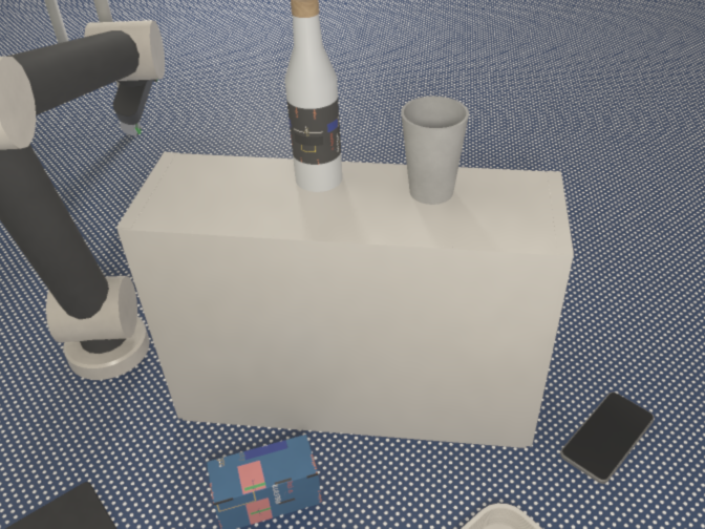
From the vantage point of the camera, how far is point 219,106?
1818mm

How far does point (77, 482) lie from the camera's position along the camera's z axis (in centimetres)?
100.5

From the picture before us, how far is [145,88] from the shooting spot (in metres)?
1.353

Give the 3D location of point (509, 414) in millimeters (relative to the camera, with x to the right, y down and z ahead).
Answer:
(216, 206, 968)

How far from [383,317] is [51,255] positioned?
1.458 feet

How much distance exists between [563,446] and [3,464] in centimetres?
79.9

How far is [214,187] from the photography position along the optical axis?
0.901 m

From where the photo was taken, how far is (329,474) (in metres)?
0.995

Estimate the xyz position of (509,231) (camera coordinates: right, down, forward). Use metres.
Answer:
(0.181, -0.038, 0.813)

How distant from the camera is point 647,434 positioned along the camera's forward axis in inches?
40.22

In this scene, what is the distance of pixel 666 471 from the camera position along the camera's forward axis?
3.193 ft

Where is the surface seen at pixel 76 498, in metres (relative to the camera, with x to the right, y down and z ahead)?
(-0.372, 0.314, 0.973)

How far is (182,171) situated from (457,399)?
18.73 inches

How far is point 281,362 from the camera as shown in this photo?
0.960 metres

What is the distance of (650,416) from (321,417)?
0.488 meters

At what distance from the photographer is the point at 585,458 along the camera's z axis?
987mm

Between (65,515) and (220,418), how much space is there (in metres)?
0.236
